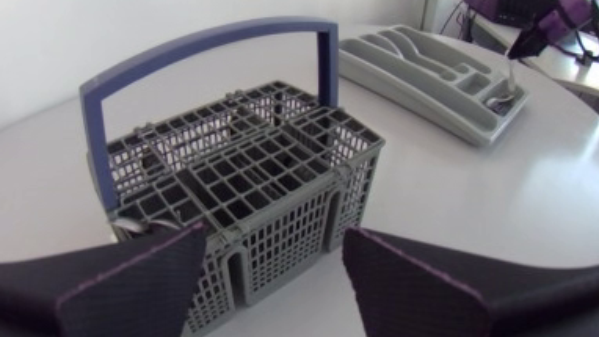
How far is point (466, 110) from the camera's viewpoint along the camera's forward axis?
22.02 inches

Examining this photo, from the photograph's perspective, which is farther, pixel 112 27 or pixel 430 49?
pixel 430 49

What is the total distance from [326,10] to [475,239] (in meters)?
0.820

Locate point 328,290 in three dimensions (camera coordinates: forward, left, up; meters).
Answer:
(0.319, -0.028, -0.115)

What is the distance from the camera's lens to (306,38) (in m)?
0.831

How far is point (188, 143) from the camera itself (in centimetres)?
27.6

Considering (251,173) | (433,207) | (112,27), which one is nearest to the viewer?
(251,173)

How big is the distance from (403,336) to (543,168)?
554 mm

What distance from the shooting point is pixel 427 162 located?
0.476m

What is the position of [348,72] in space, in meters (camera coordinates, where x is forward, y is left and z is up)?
(0.638, -0.093, 0.176)

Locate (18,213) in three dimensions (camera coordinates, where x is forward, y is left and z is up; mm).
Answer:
(345, 353, -65)

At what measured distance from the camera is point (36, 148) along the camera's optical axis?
0.447m

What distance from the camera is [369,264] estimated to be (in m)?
0.087

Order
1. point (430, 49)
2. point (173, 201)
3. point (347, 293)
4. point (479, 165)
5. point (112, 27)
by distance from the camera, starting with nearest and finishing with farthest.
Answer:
point (173, 201), point (347, 293), point (479, 165), point (112, 27), point (430, 49)

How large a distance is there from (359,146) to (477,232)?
199 mm

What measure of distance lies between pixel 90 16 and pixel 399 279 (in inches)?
26.64

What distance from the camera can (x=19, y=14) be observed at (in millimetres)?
421

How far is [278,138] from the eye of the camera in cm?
29.6

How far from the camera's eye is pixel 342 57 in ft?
2.038

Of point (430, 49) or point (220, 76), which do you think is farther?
point (430, 49)

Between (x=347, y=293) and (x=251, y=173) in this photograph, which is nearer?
(x=251, y=173)

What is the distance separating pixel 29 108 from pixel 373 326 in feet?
2.284

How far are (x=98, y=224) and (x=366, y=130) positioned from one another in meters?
0.305
